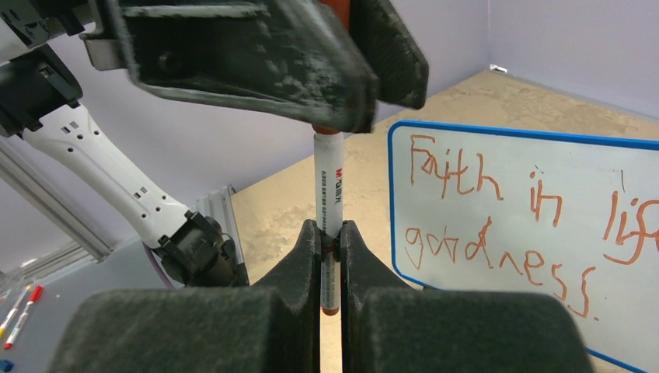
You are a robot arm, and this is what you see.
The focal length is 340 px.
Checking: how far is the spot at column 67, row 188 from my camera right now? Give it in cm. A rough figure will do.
66 cm from the camera.
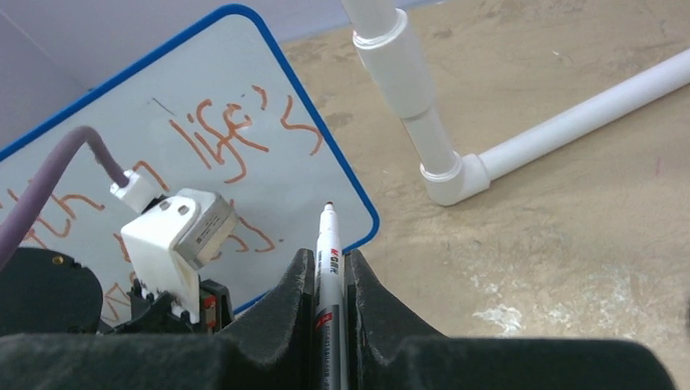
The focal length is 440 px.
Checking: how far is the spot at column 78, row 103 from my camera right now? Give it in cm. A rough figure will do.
28 cm from the camera.
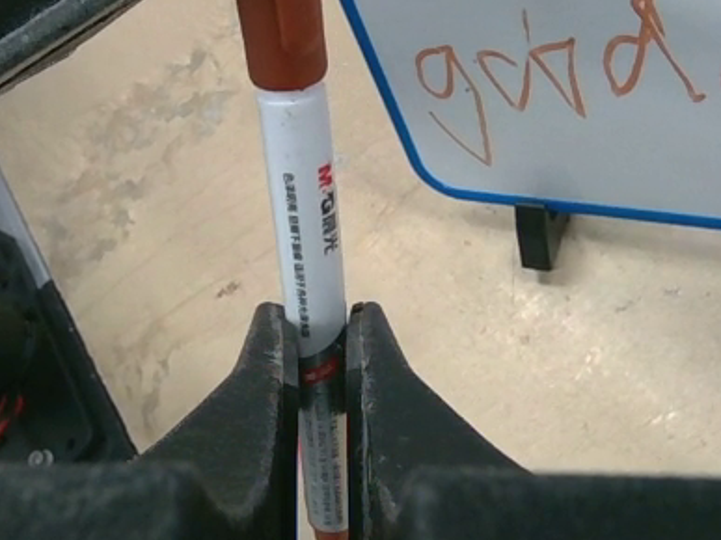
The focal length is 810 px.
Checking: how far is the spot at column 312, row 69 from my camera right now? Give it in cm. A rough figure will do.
11 cm from the camera.
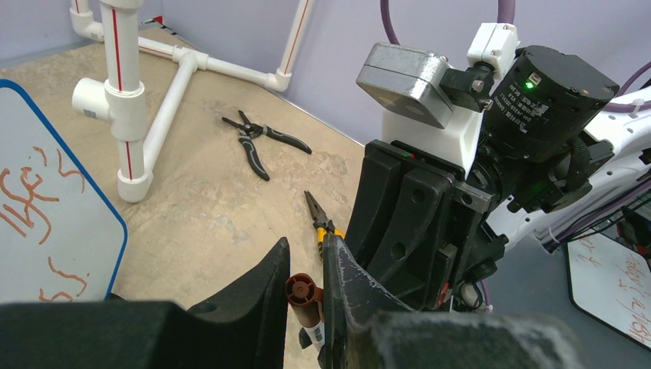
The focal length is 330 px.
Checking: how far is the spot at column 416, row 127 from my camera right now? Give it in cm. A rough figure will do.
19 cm from the camera.
